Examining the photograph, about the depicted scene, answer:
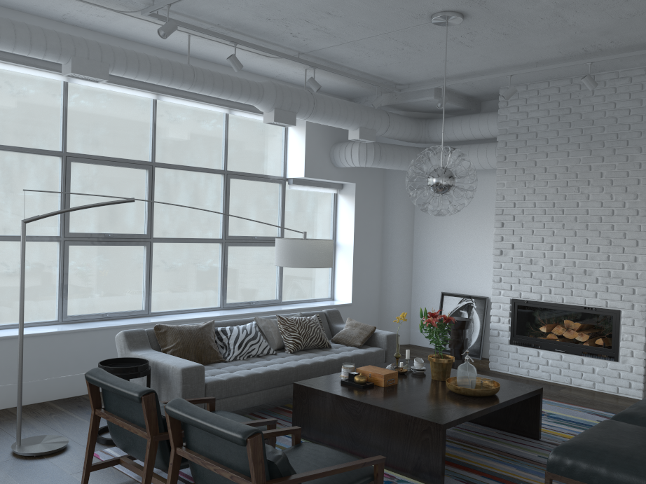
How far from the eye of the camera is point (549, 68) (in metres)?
5.87

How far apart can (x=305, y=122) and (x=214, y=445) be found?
16.9ft

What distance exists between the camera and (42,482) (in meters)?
3.69

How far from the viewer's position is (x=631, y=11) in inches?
179

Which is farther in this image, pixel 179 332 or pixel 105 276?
pixel 105 276

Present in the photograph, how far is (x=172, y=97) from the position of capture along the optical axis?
6455mm

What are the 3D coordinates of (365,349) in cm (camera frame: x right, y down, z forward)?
(41, 103, 593)

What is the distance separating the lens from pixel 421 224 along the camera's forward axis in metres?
8.45

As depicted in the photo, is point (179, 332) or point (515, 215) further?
point (515, 215)

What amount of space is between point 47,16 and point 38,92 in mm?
16407

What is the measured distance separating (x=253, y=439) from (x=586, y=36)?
437 centimetres

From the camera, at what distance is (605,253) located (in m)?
6.19

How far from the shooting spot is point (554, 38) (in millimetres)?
5238

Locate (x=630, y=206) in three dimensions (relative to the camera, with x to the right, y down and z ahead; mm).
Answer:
(3006, -342, 6008)

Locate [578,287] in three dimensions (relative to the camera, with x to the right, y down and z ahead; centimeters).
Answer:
(263, 47, 636)

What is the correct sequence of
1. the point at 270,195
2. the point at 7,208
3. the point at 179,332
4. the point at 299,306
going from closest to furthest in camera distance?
the point at 179,332, the point at 299,306, the point at 7,208, the point at 270,195

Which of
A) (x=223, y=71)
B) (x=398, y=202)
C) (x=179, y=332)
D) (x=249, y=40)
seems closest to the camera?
(x=179, y=332)

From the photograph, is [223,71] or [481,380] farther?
[223,71]

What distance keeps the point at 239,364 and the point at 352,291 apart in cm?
316

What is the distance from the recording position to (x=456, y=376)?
4.94 metres

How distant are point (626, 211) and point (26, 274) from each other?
57.5ft

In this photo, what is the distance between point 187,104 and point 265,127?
70.4ft

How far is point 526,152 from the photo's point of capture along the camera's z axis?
6.77 m
